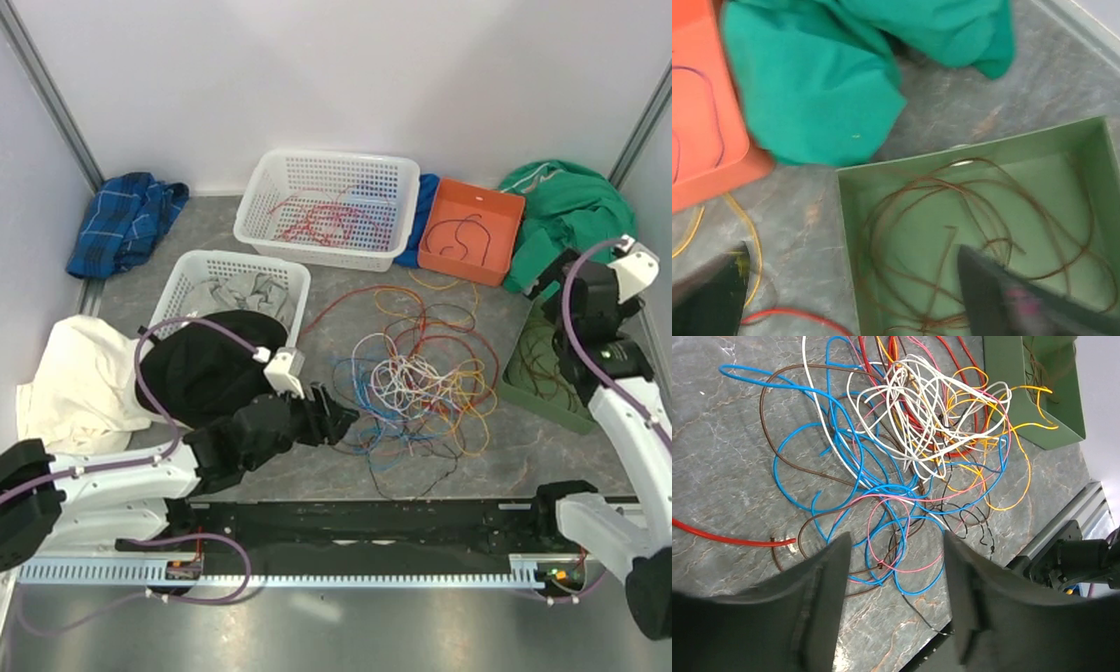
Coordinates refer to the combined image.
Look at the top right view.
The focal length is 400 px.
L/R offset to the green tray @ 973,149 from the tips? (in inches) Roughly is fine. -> 3 in right.
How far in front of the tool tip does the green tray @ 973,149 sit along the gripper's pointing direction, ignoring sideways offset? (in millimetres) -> 122 mm.
